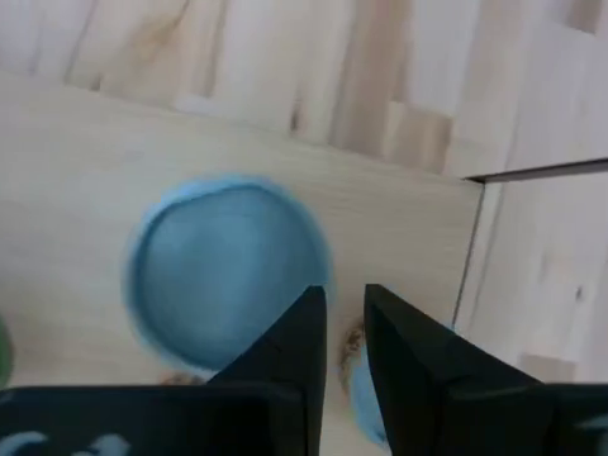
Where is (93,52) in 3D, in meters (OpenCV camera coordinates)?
(-0.123, -0.102, 0.239)

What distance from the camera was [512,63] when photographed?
27.2cm

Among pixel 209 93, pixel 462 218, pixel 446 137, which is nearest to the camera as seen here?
pixel 462 218

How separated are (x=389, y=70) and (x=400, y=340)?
226 mm

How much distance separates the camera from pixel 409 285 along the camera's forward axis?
0.734ft

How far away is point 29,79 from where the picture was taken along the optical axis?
0.639 ft

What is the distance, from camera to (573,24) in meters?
0.28

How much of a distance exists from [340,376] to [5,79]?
0.22 metres

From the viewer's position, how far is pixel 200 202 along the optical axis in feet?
0.69

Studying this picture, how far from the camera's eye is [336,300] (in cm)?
21.9

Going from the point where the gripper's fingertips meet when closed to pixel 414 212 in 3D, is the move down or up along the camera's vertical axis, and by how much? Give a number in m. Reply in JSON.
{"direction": "up", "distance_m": 0.029}

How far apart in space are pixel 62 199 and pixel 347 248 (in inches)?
5.67

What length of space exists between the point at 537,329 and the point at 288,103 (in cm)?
23.0

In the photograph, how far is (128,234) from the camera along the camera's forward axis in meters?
0.20

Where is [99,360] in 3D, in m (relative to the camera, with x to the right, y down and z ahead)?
(-0.103, 0.066, 0.204)

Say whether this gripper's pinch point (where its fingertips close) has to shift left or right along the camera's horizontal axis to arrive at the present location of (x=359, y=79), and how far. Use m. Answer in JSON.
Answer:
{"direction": "right", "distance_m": 0.024}

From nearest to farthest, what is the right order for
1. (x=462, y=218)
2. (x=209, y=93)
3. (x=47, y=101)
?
(x=47, y=101)
(x=462, y=218)
(x=209, y=93)

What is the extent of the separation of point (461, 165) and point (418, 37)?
0.286 feet

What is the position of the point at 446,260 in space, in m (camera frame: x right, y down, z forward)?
(0.079, 0.018, 0.226)

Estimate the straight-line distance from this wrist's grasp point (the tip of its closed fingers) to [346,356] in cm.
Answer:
11.3

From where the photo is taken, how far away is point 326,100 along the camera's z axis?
0.26 metres

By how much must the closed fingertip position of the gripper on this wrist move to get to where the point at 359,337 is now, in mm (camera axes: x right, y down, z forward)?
(18, 36, 101)

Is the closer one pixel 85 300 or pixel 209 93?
pixel 85 300

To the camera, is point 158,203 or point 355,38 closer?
point 158,203

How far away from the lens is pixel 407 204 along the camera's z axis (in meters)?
0.22

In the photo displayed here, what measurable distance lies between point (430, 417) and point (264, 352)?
0.03 metres

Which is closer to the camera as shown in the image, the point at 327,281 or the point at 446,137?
the point at 327,281
